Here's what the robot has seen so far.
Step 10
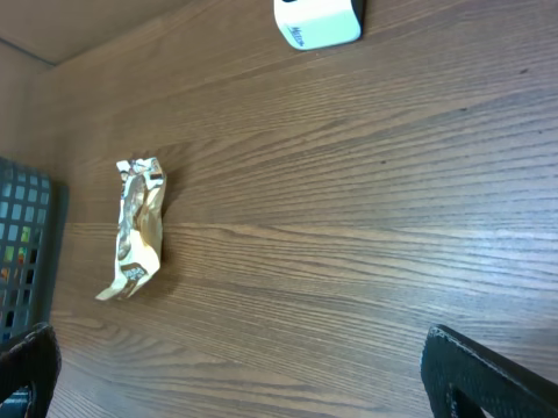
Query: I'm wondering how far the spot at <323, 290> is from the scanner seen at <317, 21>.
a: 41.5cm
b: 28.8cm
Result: b
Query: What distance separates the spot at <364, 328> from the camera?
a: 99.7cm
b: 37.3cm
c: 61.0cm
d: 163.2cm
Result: b
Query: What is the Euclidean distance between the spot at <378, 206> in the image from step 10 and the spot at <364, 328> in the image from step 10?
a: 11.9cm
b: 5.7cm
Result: a
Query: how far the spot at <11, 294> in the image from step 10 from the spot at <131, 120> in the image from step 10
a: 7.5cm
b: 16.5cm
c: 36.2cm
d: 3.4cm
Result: c
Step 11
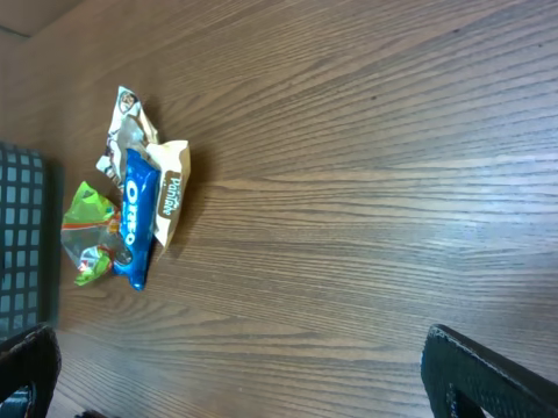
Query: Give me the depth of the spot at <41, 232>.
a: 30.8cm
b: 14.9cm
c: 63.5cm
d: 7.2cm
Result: c
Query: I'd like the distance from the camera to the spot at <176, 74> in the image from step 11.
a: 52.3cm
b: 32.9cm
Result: a
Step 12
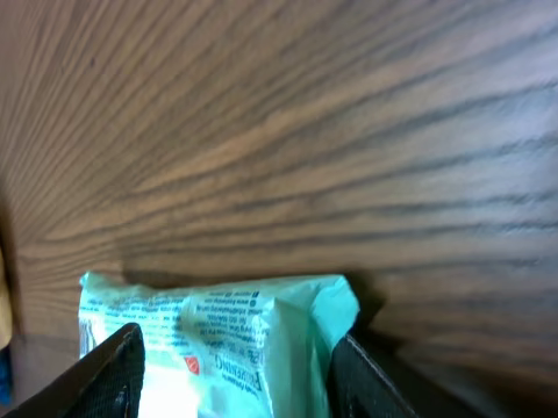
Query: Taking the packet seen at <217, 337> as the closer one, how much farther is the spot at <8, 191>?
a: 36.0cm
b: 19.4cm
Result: b
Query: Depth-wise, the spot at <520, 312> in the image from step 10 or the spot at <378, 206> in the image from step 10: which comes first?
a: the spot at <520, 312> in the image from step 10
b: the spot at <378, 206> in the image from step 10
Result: a
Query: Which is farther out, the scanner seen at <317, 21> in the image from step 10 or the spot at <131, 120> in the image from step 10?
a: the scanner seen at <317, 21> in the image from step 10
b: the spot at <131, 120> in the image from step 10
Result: b
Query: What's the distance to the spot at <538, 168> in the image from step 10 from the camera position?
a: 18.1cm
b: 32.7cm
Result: b
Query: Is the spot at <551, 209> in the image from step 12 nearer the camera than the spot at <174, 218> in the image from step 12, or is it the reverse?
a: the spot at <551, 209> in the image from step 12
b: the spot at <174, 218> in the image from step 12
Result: a
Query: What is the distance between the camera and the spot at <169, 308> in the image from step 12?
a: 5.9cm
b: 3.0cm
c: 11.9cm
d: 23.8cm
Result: c
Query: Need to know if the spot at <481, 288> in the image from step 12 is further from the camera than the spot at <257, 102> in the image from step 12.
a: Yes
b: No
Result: b
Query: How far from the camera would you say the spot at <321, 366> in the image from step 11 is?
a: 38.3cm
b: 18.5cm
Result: a
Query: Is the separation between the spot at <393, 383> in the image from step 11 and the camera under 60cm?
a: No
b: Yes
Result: b
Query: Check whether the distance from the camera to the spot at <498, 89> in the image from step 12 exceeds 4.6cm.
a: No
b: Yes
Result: b
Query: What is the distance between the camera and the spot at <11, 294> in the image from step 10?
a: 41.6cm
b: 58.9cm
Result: b
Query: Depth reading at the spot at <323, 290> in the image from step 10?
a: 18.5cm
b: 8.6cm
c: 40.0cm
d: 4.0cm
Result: c
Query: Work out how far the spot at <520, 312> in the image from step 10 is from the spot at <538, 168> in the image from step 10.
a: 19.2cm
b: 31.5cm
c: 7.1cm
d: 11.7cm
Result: d
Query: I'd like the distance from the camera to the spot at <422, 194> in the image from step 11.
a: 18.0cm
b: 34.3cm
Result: b
